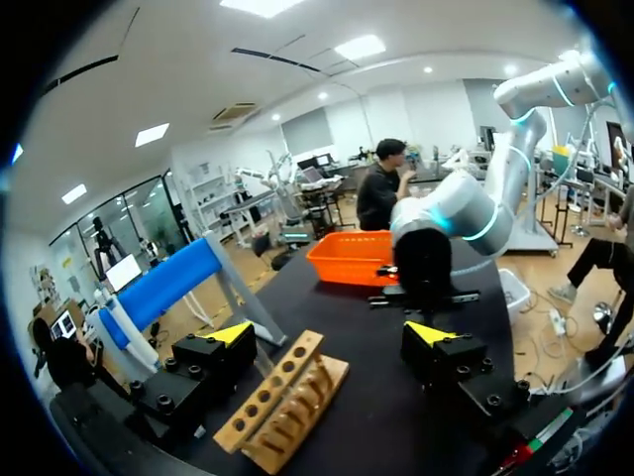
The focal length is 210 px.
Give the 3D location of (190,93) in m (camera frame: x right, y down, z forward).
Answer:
(-1.846, -2.089, 1.802)

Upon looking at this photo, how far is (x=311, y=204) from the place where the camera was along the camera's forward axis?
3.288 metres

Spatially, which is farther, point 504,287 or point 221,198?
point 221,198

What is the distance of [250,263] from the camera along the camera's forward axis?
2895mm

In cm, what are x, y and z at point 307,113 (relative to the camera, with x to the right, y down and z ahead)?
(-55.1, -378.4, 503.6)

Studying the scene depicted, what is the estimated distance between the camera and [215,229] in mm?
4197

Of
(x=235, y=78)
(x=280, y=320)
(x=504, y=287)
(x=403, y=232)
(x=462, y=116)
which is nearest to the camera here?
(x=403, y=232)

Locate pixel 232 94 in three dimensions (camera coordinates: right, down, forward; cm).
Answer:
(-152.3, -246.3, 245.5)

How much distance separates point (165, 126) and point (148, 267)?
248.0 cm

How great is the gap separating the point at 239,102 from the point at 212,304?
3386 mm

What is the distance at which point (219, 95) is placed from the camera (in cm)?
228.4

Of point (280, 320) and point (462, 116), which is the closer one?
point (280, 320)

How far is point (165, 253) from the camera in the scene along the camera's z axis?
4.461 m

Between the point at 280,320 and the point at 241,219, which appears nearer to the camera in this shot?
the point at 280,320

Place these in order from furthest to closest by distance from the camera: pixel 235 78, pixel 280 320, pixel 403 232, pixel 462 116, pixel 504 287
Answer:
pixel 462 116
pixel 235 78
pixel 504 287
pixel 280 320
pixel 403 232

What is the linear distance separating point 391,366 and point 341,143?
5667 mm

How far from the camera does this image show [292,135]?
561.2 cm

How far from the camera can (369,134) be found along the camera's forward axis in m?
4.630

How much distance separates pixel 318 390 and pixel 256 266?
2.639 metres

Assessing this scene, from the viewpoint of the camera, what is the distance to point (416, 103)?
3.715 metres

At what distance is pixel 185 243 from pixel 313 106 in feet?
16.652

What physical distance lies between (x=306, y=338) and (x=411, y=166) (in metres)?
3.849

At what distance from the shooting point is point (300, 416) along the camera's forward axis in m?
0.248
